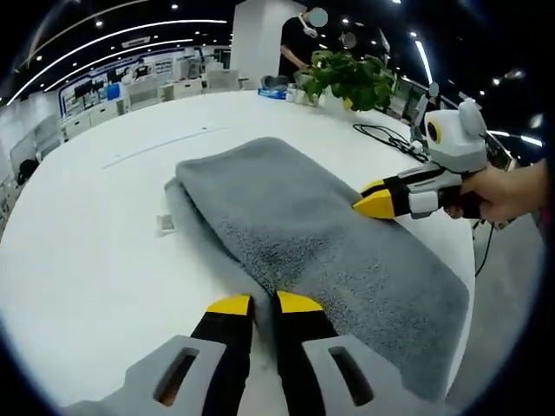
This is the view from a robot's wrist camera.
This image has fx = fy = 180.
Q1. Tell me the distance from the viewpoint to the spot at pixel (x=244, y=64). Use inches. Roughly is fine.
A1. 102 inches

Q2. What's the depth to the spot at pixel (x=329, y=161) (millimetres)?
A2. 300 millimetres

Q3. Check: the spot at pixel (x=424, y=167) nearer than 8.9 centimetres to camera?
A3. nope

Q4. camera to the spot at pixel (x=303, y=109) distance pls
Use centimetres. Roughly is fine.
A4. 62 centimetres

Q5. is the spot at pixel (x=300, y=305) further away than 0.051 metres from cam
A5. yep

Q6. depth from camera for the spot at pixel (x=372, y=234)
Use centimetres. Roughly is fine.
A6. 16 centimetres

